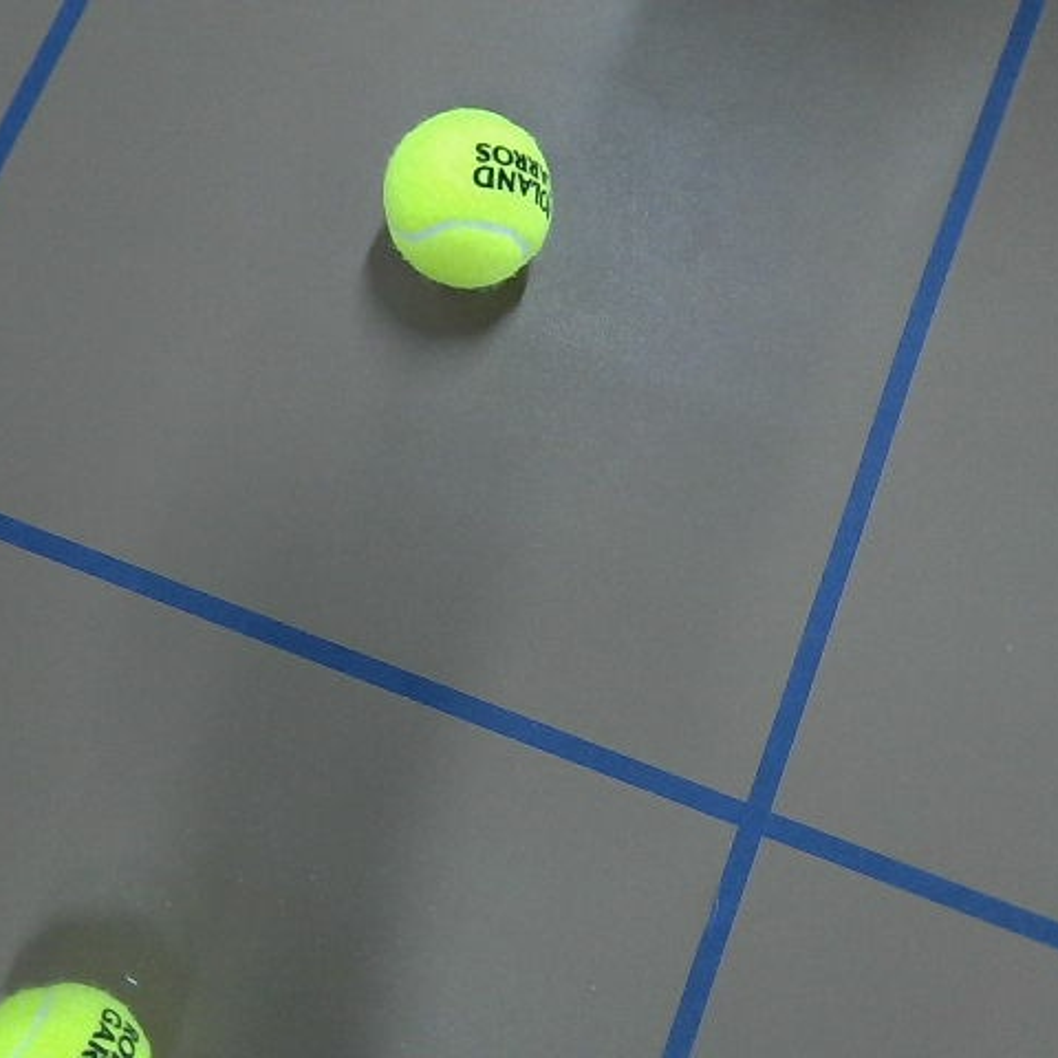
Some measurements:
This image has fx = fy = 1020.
How wide does the hand have to open to take the ball at [468, 199]?
Answer:
Approx. 6.5 centimeters.
please estimate depth for the ball at [468, 199]
Answer:
Approx. 38.0 centimeters.
